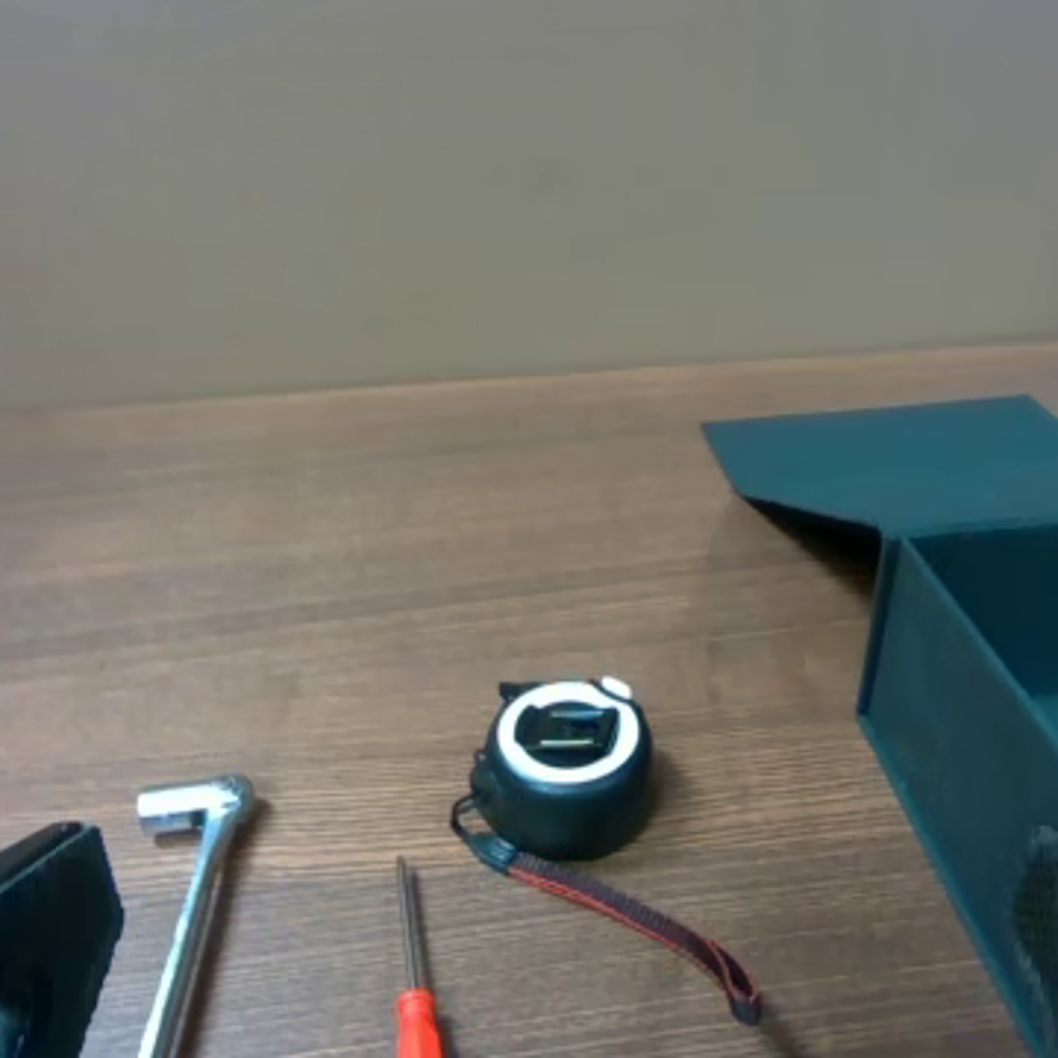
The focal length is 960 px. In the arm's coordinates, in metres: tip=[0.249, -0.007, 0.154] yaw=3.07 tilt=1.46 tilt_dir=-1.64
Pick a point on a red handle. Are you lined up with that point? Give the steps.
Red handle: at (415, 1012)
Going straight down, the gripper lands: below the image
Gap right in the image ~ -0.046 m
Gap up in the image ~ 0.077 m
Image right, in the arm's axes = (cos(yaw), sin(yaw)) = (cos(3.07), sin(3.07)) = (-0.997, 0.072)
Image up, in the arm's axes = (-sin(yaw), cos(yaw)) = (-0.072, -0.997)
Move = gap right * image right + gap up * image up = -0.046 * (-0.997, 0.072) + 0.077 * (-0.072, -0.997) = (0.040, -0.080) m
New position = tip + move = (0.249, -0.007) + (0.040, -0.080) = (0.289, -0.087) m
Distance to move = sqrt(0.040**2 + (-0.080)**2) = 0.089 m
Lined up (within 0.02 m)? 0.089 >= 0.02, so no
